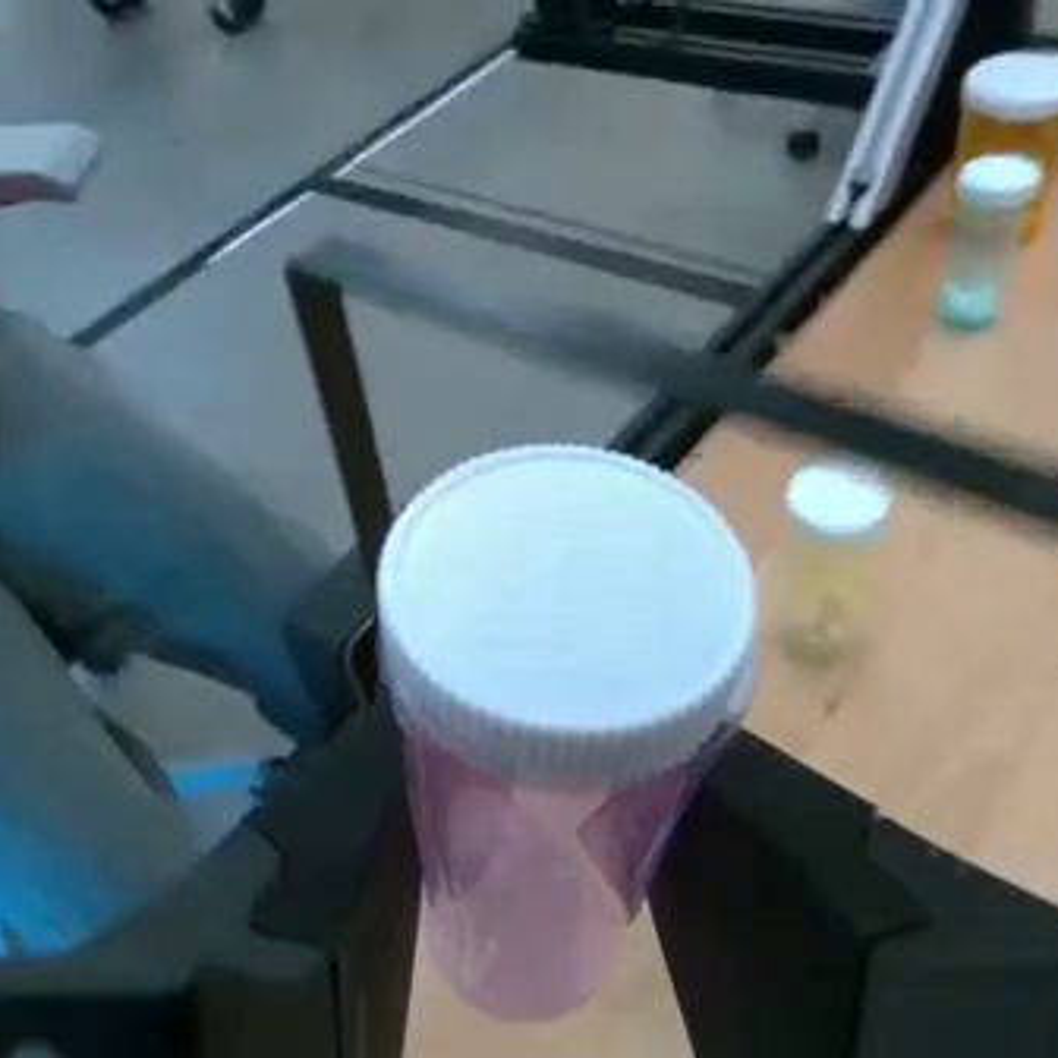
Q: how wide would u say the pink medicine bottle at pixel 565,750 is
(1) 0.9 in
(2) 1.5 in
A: 1
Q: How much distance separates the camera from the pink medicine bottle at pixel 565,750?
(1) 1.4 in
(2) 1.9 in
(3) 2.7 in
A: 3
